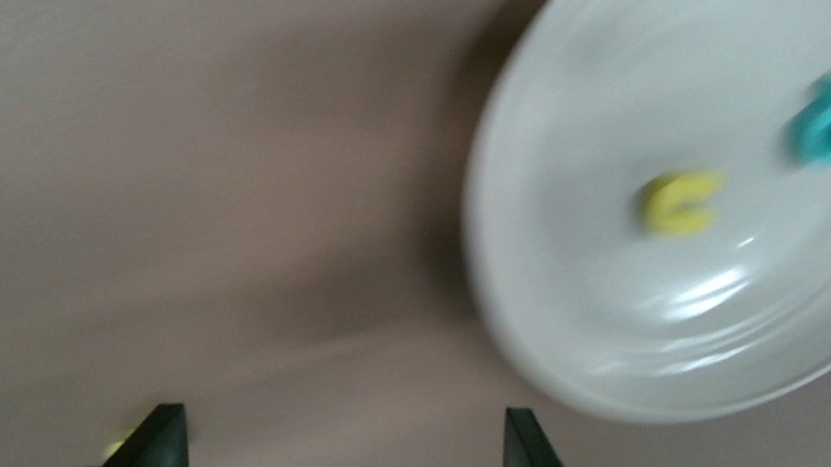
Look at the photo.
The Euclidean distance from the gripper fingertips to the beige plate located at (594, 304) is 11.1 cm.
